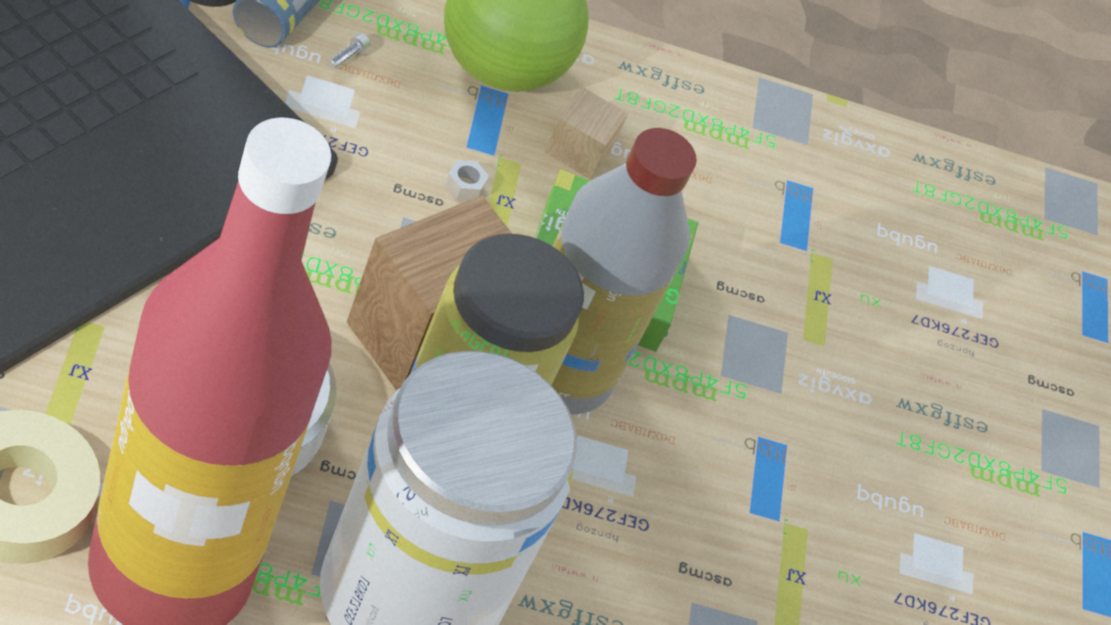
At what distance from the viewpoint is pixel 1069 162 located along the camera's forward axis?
2.294 m

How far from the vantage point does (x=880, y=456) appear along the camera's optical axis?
116.9 cm

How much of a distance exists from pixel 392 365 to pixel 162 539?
205 mm

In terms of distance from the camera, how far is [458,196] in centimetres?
119.0

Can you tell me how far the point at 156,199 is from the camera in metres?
1.122

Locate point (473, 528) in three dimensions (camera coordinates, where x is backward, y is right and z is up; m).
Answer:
(-0.915, -0.034, -0.089)

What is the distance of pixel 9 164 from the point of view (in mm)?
1108

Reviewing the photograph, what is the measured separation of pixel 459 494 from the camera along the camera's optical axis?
90.3 cm

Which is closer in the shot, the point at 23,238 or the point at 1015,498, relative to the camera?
the point at 23,238

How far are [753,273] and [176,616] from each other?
0.399m

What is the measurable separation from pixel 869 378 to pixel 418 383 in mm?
352

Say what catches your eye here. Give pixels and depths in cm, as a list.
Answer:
- bolt [355,47]: 122.6 cm
- jar [451,496]: 90.2 cm

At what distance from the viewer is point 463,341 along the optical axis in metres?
0.997

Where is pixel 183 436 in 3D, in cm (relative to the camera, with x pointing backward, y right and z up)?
(-86.7, -14.5, -4.8)

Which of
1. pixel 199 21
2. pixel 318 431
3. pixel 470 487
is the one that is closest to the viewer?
pixel 470 487

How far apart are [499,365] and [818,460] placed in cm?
26.9

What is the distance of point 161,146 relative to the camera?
1.143 metres

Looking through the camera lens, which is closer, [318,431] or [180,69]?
[318,431]
